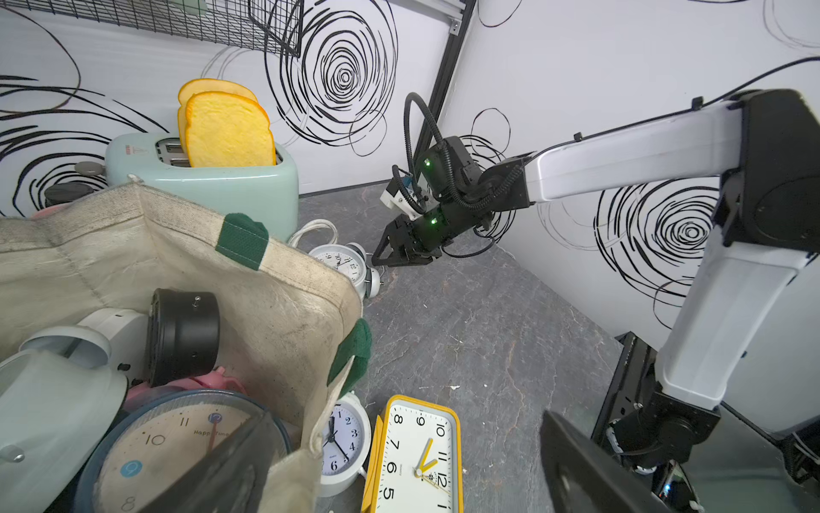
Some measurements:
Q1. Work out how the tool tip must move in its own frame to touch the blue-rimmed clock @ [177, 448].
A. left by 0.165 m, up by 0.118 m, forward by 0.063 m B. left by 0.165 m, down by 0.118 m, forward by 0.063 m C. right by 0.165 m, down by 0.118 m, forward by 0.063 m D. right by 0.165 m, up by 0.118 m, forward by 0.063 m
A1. B

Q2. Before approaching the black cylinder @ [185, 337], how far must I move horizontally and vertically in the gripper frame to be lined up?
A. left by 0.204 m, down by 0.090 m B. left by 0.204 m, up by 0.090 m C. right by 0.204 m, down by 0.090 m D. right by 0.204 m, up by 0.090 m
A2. A

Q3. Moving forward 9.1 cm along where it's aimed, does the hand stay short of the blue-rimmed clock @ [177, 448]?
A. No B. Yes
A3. A

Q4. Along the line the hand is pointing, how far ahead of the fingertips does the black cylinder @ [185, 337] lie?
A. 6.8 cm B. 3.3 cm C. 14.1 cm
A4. C

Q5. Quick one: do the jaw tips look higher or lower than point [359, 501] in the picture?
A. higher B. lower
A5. A

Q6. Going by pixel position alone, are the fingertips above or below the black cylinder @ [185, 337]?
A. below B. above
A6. A

